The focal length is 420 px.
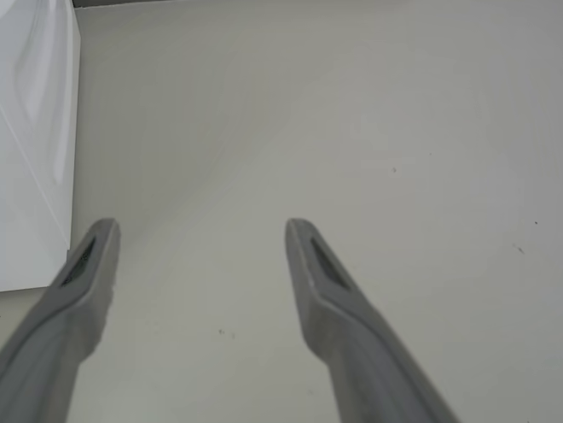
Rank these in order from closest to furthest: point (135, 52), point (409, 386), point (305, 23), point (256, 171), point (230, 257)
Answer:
point (409, 386), point (230, 257), point (256, 171), point (135, 52), point (305, 23)

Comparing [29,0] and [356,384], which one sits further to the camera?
[29,0]

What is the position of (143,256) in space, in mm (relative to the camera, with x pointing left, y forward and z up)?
(164, 484, -54)

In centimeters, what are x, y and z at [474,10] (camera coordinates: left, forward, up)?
(-36.8, 88.6, 38.9)

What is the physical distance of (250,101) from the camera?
0.661 metres

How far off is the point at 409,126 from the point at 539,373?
357 mm

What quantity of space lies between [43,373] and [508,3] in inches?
42.15

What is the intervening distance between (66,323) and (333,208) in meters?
0.506

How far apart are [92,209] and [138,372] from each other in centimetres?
21.7

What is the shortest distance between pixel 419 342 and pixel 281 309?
14.8cm

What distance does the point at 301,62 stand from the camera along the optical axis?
0.730 metres

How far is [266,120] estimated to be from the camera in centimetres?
64.3

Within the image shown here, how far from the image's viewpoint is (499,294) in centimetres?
53.4

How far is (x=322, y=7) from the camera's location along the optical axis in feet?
2.732

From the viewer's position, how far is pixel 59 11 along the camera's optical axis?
1.739 ft

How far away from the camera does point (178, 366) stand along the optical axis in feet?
1.390

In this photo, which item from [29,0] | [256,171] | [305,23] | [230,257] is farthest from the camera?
[305,23]

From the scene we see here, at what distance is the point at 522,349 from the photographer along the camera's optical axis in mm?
501

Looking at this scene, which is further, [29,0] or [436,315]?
[436,315]

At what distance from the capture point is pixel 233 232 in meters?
0.524

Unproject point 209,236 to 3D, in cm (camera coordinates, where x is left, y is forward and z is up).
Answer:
(8.9, 51.5, -3.0)

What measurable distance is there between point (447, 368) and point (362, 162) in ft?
0.914
